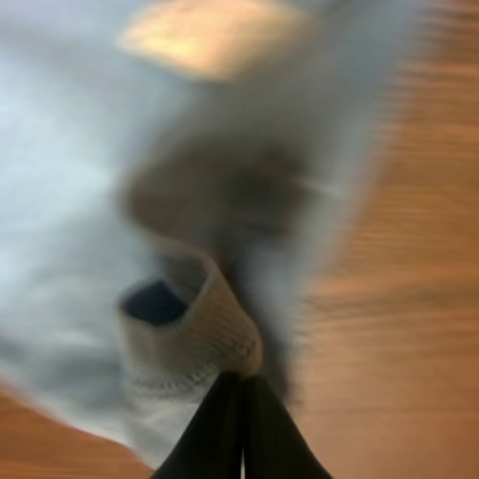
(1) find the forward offset of the fabric at (48, 174) from the fingertips along the gripper's pointing direction
Solution: About 2.4 inches.
(2) For alignment with the fabric at (48, 174), would you move the gripper left or right?
Solution: Left.
